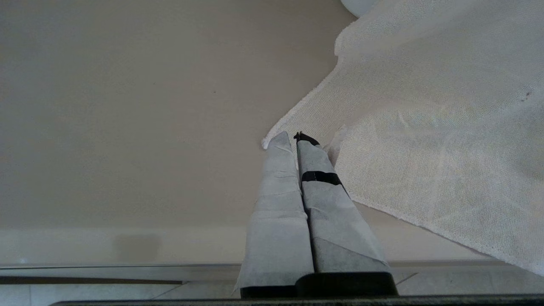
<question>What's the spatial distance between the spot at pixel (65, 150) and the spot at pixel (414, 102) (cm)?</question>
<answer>About 25.5 centimetres, straight-line.</answer>
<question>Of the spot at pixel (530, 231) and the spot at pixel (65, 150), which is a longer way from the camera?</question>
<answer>Probably the spot at pixel (65, 150).</answer>
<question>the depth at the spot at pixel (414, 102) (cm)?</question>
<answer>17.9 centimetres or so.</answer>
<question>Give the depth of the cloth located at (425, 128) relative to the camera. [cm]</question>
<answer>17.6 centimetres or so.</answer>
